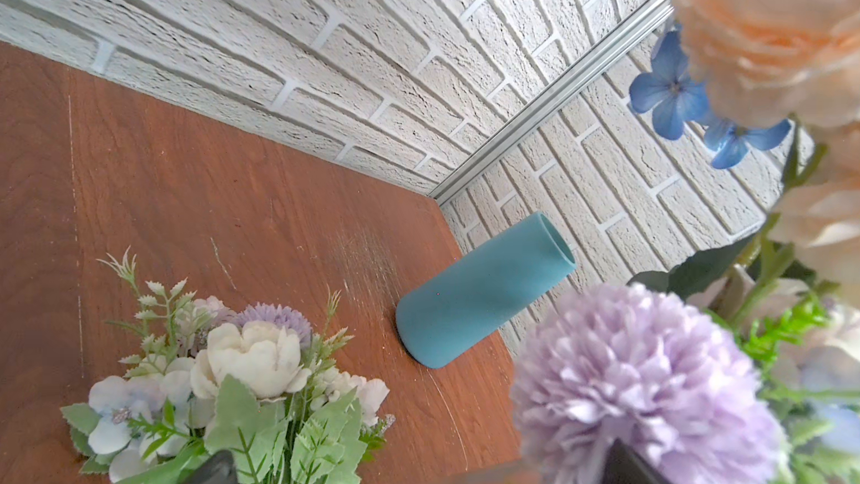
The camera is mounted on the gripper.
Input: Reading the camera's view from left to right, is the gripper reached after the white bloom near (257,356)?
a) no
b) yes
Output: b
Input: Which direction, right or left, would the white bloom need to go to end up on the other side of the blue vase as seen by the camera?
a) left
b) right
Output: b
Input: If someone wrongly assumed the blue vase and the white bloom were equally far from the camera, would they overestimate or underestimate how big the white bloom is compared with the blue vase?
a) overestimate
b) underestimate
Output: a
